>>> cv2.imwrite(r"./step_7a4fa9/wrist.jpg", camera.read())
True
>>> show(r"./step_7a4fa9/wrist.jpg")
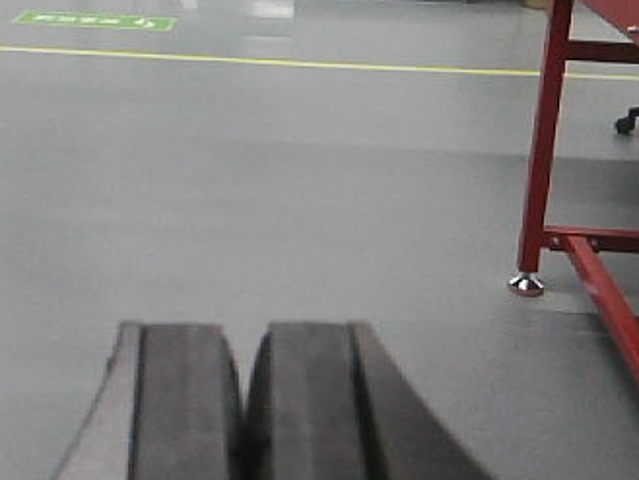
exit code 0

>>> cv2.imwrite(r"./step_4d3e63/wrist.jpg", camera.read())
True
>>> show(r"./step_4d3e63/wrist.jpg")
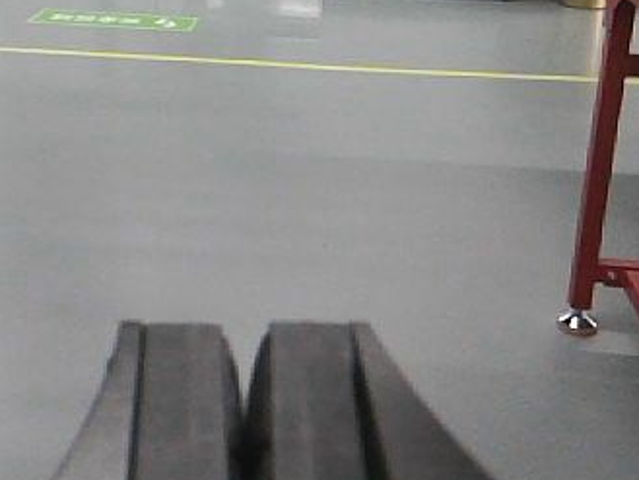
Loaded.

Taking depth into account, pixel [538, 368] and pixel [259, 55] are 7.2 ft apart.
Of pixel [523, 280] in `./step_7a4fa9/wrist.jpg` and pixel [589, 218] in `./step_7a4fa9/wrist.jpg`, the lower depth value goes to pixel [523, 280] in `./step_7a4fa9/wrist.jpg`.
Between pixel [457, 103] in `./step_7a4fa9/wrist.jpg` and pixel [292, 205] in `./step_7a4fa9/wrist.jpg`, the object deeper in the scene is pixel [457, 103] in `./step_7a4fa9/wrist.jpg`.
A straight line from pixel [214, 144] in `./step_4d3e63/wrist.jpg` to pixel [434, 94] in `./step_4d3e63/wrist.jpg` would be 3.1 ft long.
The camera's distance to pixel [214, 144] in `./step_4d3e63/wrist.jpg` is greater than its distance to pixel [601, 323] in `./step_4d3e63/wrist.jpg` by 2.6 ft.
